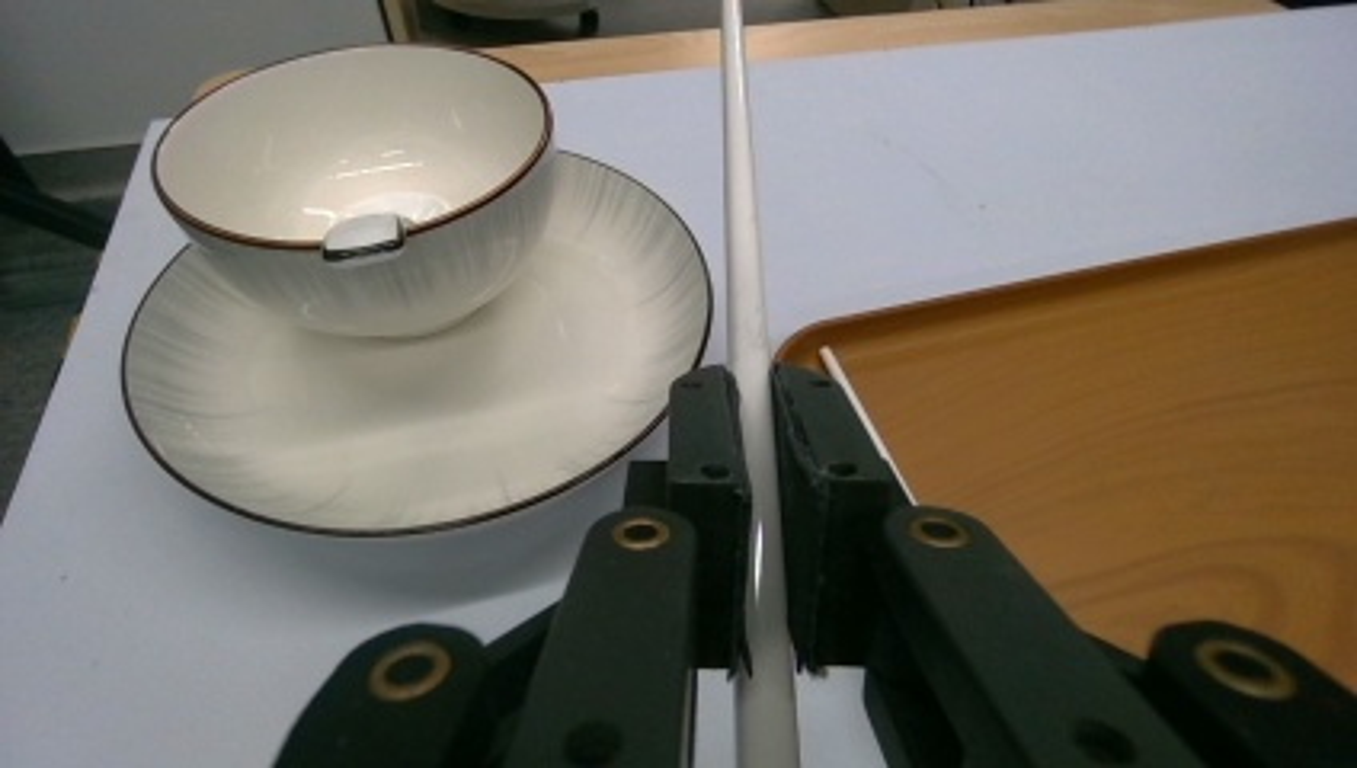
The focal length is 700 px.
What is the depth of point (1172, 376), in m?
0.254
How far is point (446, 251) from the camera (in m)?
0.187
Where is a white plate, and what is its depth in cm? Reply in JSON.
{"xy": [340, 436], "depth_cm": 21.6}
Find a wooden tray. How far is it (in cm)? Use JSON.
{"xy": [1108, 408], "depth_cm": 24.2}
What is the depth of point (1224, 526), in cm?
21.3
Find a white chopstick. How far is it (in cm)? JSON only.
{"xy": [827, 353], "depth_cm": 24.6}
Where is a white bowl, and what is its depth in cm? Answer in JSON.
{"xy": [350, 171], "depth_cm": 24.7}
